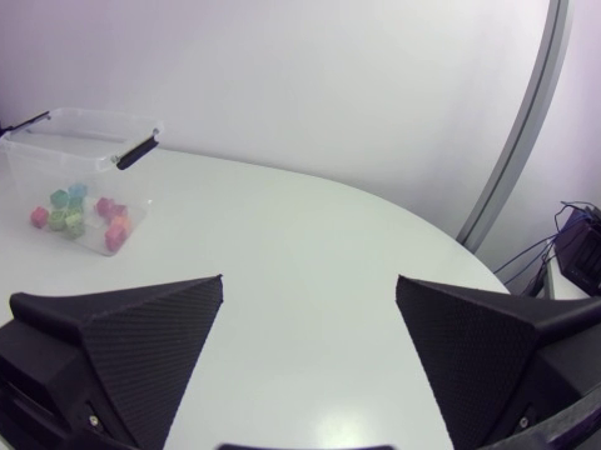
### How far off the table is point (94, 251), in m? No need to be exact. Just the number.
0.00

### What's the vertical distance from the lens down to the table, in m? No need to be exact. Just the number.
0.32

